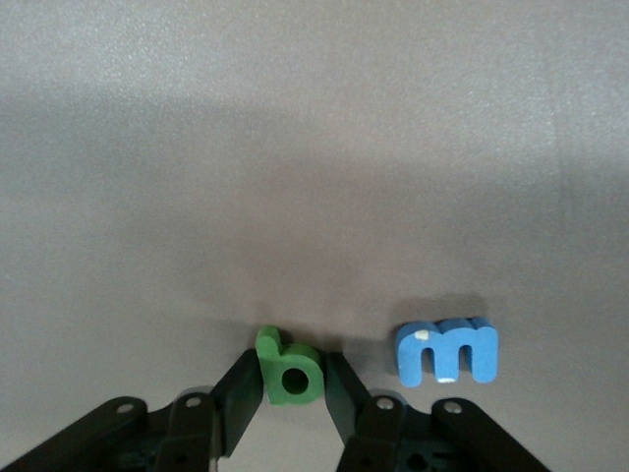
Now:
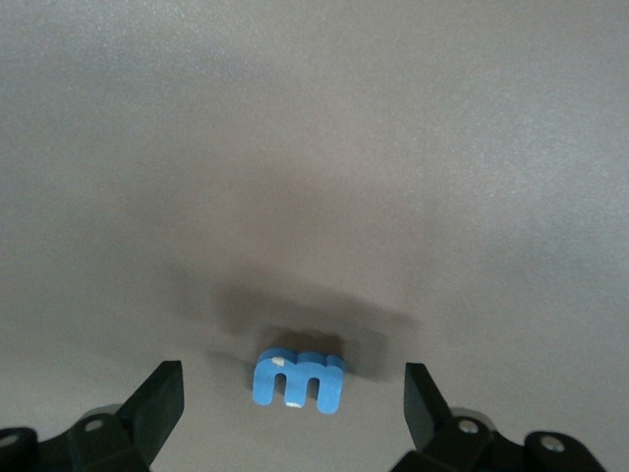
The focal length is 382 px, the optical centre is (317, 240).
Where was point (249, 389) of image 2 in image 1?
[393, 374]
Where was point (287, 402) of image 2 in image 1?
[439, 379]
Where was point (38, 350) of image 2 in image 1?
[167, 379]
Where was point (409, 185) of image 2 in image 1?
[530, 103]
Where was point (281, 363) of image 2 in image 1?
[425, 336]
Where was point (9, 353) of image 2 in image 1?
[140, 387]
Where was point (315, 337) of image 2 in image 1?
[454, 301]
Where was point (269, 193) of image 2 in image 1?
[375, 153]
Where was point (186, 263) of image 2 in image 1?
[299, 252]
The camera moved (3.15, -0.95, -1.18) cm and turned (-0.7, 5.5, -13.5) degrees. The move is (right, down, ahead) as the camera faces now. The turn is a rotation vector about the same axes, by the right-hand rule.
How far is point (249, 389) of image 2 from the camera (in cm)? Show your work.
Same point in image 1: (393, 374)
Lens distortion: small
Without the rotation = (393, 374) rotated by (0.7, -5.5, 13.5) degrees = (323, 377)
Parallax in x = 323 - 249 = 74 px
Pixels from centre = 323 - 317 = 6 px
Depth = (focal length · move right - pixels from centre · move ahead) / parallax = (382 · 3.15 - 6 · (-1.18)) / 74 = (1203.3 - (-7.08)) / 74 = 1210.38 / 74 = 16.4 cm
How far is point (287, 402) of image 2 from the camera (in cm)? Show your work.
Same point in image 1: (439, 379)
Lens distortion: small
Without the rotation = (439, 379) rotated by (0.7, -5.5, 13.5) degrees = (366, 391)
Parallax in x = 366 - 287 = 79 px
Pixels from centre = 366 - 317 = 49 px
Depth = (focal length · move right - pixels from centre · move ahead) / parallax = (382 · 3.15 - 49 · (-1.18)) / 79 = (1203.3 - (-57.82)) / 79 = 1261.12 / 79 = 16.0 cm
